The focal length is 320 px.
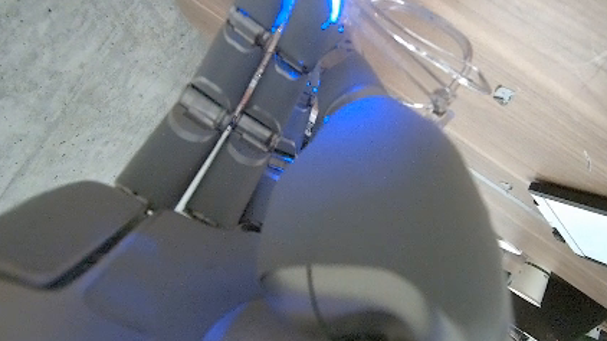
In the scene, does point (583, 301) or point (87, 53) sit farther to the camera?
point (583, 301)

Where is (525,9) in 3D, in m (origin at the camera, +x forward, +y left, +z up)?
(0.191, -0.139, 0.093)

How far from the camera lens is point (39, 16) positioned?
40.9 cm

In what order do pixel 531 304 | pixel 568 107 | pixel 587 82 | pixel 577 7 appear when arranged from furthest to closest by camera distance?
pixel 531 304 > pixel 568 107 > pixel 587 82 > pixel 577 7

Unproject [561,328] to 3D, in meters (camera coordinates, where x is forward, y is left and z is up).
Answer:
(0.853, -0.690, -0.388)

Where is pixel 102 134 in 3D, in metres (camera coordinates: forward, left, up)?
(0.682, 0.423, 0.072)

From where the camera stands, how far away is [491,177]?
1.512 ft

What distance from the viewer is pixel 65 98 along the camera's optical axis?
52.8cm

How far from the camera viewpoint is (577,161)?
0.989 feet

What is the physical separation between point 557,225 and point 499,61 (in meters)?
0.307

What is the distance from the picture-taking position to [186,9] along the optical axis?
0.637 metres

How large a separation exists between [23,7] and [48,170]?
0.298 metres

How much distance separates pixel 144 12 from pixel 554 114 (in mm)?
636

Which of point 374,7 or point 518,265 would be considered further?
point 518,265

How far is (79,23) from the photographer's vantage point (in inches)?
18.55

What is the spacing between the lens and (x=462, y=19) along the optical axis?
228 millimetres

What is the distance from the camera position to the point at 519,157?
36.1 cm

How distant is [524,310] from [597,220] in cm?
74.1

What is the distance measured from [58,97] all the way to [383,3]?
52.3 centimetres

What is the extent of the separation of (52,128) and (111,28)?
7.22 inches

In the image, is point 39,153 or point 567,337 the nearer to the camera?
point 39,153

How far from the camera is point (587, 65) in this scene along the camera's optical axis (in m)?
0.200

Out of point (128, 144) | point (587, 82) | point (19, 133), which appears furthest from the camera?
point (128, 144)
